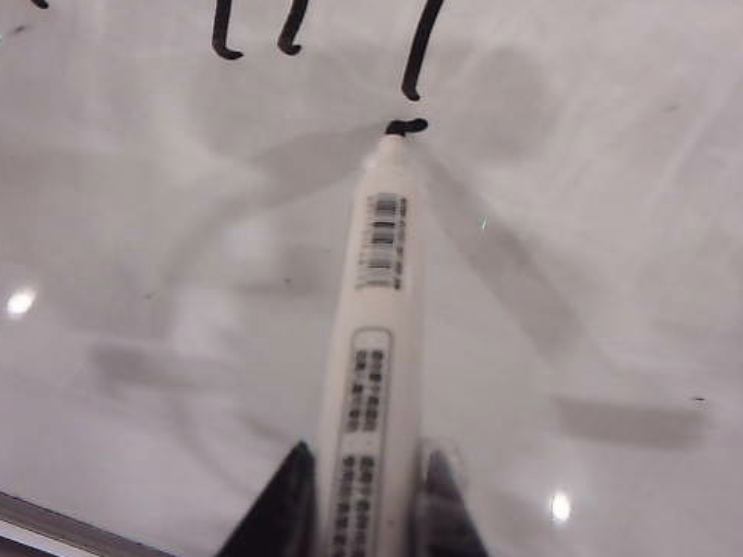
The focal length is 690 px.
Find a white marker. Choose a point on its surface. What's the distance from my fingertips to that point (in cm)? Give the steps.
Where the fingertips would meet: at (359, 471), depth ≈ 9.6 cm
White marker: at (381, 280), depth ≈ 12.1 cm
Forward = object depth - fingertip depth = 12.1 - 9.6 = 2.5 cm
Right of the fingertips ≈ 0.1 cm
Down from the fingertips ≈ -2.3 cm
Total distance = √(forward² + right² + down²) = √(2.5² + 0.1² + (-2.3)²) = 3.4 cm
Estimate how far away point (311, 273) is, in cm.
19.0
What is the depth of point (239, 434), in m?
0.236
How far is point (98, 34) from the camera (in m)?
0.160
